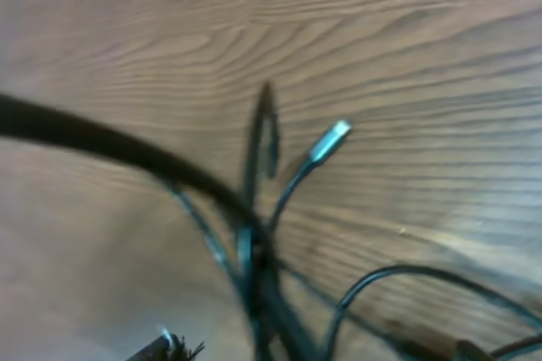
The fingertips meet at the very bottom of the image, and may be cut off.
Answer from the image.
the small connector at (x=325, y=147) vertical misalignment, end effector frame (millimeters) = up 8
